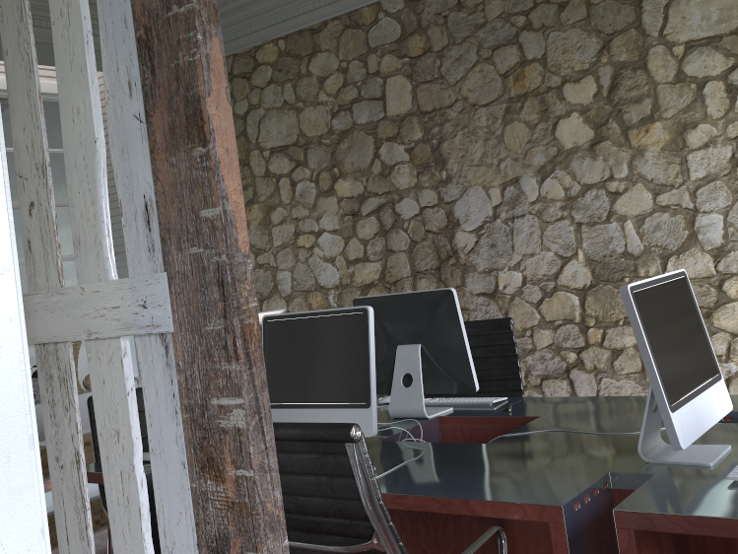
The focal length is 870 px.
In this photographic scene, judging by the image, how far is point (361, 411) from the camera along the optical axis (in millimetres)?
2847

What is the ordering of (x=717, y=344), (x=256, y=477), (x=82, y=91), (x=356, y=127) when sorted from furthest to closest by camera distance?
(x=356, y=127) → (x=717, y=344) → (x=82, y=91) → (x=256, y=477)

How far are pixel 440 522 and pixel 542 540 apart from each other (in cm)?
35

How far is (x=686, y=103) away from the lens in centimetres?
389

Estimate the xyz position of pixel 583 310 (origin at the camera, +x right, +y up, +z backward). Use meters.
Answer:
(1.03, -0.15, -4.27)

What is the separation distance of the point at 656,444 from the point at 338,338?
3.36ft

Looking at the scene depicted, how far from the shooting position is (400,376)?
347 centimetres

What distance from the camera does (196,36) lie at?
1600 millimetres

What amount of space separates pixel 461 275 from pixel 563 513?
2.57 metres

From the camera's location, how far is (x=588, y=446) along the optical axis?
266 centimetres

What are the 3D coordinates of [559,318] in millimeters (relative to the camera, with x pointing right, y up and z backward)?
(927, -201, -4347)

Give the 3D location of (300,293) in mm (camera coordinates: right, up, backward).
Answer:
(-420, -97, -5302)

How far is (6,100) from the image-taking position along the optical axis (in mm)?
4820

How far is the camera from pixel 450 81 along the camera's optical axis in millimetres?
4554

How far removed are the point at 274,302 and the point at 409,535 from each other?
2604mm

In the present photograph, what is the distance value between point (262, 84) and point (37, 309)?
3580 millimetres

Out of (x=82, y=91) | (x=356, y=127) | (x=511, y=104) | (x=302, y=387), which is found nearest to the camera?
(x=82, y=91)

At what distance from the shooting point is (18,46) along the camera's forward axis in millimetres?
1952

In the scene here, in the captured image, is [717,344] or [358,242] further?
[358,242]

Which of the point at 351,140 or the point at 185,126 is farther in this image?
the point at 351,140

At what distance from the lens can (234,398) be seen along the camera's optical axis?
1626mm

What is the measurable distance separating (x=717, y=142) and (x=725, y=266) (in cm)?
54

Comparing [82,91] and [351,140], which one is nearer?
[82,91]
